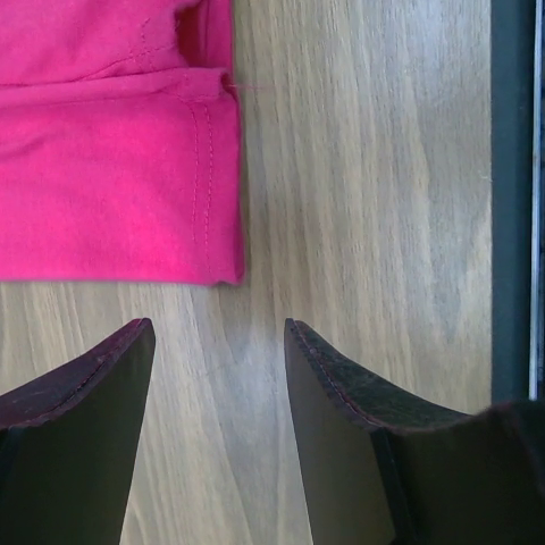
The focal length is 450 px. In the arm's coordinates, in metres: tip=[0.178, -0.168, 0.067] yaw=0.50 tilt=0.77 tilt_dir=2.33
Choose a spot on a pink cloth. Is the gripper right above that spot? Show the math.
Pink cloth: pixel (53, 141)
Spot straight below the gripper: (252, 295)
Error right in the image ≈ -0.091 m
Error up in the image ≈ 0.071 m
Image right, in the arm's axes = (cos(yaw), sin(yaw)) = (cos(0.50), sin(0.50)) = (0.878, 0.479)
Image up, in the arm's axes = (-sin(yaw), cos(yaw)) = (-0.479, 0.878)
Move = error right * image right + error up * image up = -0.091 * (0.878, 0.479) + 0.071 * (-0.479, 0.878) = (-0.114, 0.019) m
Target = tip + move = (0.178, -0.168) + (-0.114, 0.019) = (0.064, -0.149) m
Length of the move = sqrt((-0.114)^2 + 0.019^2) = 0.116 m
Lined up (within 0.02 m)? 0.116 >= 0.02, so no
